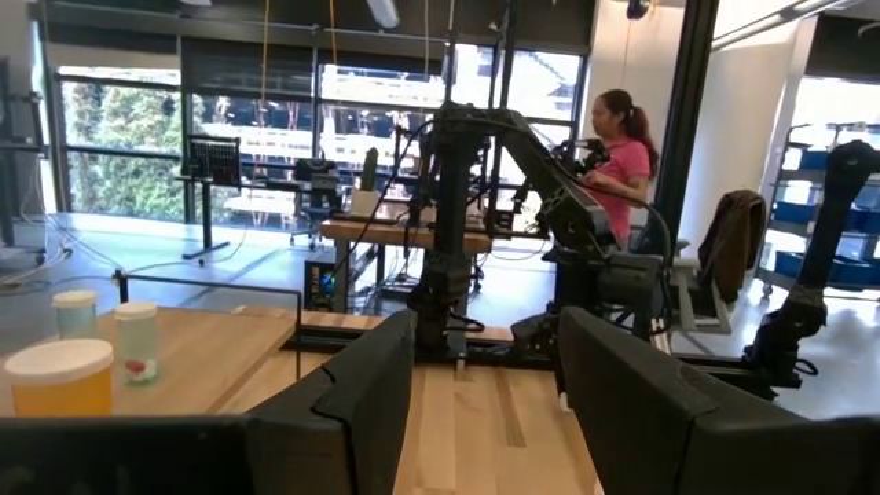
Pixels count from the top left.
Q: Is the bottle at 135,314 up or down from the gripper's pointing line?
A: down
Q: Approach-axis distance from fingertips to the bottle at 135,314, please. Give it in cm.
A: 19.6 cm
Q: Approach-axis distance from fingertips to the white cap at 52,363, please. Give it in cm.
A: 10.3 cm
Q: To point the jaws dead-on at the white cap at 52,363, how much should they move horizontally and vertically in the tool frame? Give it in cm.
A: left by 22.0 cm, down by 8.1 cm
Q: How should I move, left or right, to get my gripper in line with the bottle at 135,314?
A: left
